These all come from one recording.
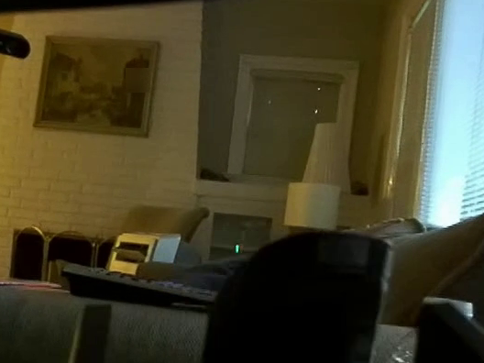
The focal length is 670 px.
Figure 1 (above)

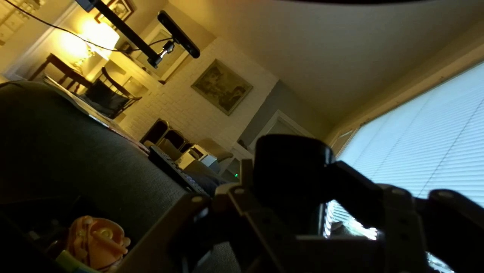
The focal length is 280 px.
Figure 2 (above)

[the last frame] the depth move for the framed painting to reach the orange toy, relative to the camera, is closer
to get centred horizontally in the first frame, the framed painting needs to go right.
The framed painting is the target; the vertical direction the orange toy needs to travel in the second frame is up.
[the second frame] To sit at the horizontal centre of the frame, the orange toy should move right.
